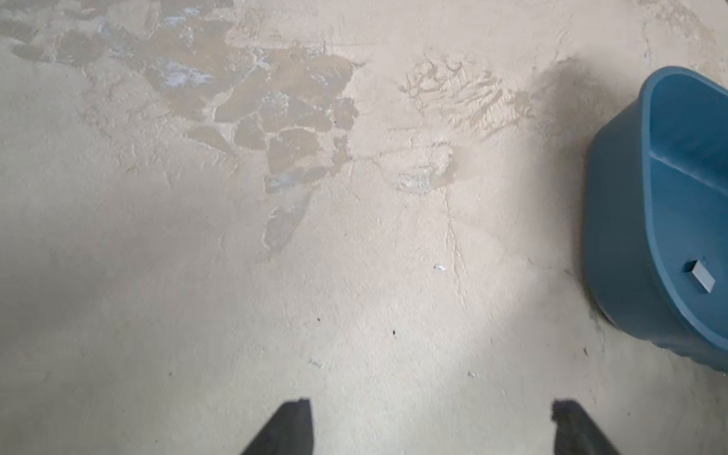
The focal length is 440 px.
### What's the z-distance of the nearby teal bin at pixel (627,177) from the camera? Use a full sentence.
The camera's distance to the nearby teal bin at pixel (627,177) comes out to 22.3 cm.

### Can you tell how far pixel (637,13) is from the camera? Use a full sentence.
Seen from the camera, pixel (637,13) lies at a depth of 35.5 cm.

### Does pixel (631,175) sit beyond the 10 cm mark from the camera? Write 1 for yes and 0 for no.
1

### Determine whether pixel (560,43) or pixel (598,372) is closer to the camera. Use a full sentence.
In this photo, of pixel (560,43) and pixel (598,372), the one closer to the camera is pixel (598,372).

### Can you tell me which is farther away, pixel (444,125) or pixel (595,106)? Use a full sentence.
In this photo, of pixel (444,125) and pixel (595,106), the more distant one is pixel (595,106).

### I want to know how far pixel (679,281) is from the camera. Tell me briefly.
The distance from the camera to pixel (679,281) is 27.6 cm.

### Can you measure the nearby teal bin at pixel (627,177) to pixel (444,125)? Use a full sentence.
The distance separating the nearby teal bin at pixel (627,177) and pixel (444,125) is roughly 11.1 cm.

